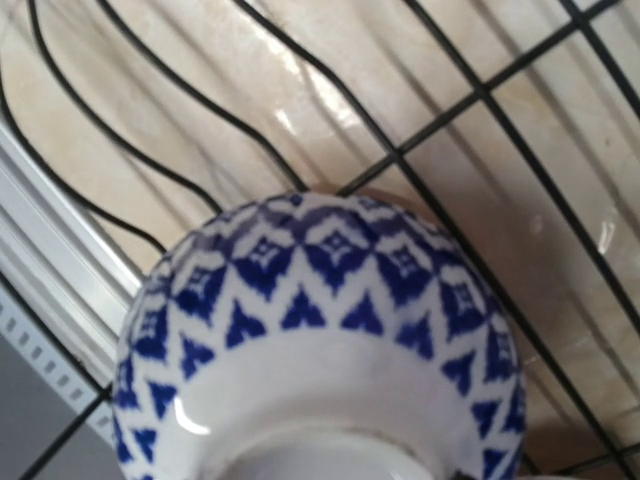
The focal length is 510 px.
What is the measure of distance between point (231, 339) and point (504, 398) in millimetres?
60

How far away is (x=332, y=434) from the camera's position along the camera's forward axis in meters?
0.081

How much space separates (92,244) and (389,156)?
0.138m

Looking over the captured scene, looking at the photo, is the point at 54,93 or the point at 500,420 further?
the point at 54,93

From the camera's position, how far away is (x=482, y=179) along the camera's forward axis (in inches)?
5.46

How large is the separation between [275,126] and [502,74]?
6.8 cm

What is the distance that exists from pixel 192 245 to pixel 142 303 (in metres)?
0.018

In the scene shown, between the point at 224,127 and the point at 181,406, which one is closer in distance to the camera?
the point at 181,406

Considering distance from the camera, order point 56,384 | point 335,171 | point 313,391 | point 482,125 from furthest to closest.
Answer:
point 56,384
point 335,171
point 482,125
point 313,391

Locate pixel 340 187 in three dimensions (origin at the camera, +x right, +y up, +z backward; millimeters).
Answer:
(8, 16, -156)

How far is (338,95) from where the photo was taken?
0.143 meters

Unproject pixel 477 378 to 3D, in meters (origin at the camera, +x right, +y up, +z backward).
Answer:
(0.033, -0.028, -0.098)

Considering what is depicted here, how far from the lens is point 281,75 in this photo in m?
0.146

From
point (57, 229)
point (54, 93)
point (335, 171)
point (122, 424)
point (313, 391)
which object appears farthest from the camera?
point (57, 229)

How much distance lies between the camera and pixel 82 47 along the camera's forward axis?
6.54 inches

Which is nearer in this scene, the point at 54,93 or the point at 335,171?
the point at 335,171

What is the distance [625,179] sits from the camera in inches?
4.85

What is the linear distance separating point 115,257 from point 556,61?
7.06 inches

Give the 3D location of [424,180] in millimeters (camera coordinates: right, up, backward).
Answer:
(32, 17, -145)

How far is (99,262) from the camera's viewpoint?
0.214 meters

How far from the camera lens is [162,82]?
0.530 ft

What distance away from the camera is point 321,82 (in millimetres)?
142

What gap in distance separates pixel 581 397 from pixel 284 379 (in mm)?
122
